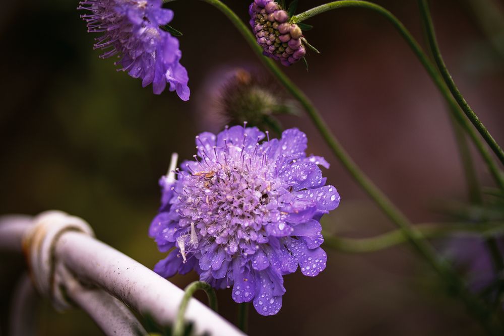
need width of the purple petal at (266, 295)
Use inches.
0.3in
